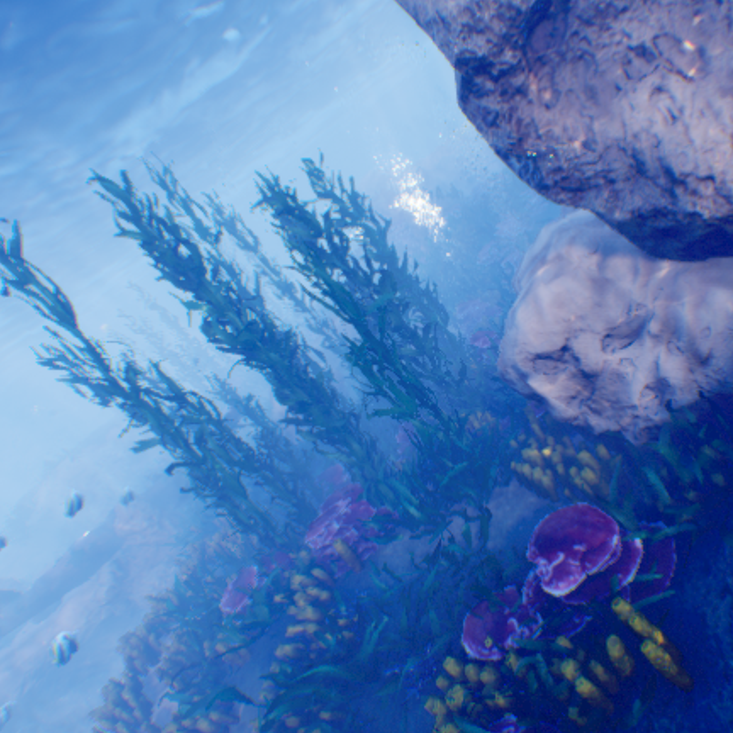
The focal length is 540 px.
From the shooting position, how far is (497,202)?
2165 cm

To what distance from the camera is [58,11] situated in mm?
13585

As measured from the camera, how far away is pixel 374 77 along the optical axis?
55.2 m

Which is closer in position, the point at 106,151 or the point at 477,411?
the point at 477,411

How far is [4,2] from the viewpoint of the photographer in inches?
481

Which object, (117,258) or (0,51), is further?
(117,258)

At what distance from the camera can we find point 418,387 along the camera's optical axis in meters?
8.96

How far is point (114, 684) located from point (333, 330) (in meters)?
9.78

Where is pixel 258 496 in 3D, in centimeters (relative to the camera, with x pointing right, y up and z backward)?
(-279, -351, -1525)

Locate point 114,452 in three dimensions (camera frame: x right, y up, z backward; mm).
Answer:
(-16145, -5584, -38094)

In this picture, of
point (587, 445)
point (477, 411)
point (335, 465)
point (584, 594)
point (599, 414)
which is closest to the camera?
point (584, 594)

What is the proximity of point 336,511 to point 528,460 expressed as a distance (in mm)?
3191

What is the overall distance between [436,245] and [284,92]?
17851mm

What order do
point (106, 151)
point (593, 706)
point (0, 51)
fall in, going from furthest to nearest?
point (106, 151) → point (0, 51) → point (593, 706)

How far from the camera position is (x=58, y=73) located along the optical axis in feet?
52.7

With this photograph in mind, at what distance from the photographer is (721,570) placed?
4.50m

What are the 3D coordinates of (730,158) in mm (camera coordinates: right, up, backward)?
(3569, 2034, -4868)

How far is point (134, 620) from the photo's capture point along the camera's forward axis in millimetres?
20788

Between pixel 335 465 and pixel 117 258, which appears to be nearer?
pixel 335 465

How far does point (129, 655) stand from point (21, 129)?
597 inches

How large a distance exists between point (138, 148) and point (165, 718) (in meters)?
23.6

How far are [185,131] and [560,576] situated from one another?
29.6m

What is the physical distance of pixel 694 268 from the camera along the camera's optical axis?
5745 mm
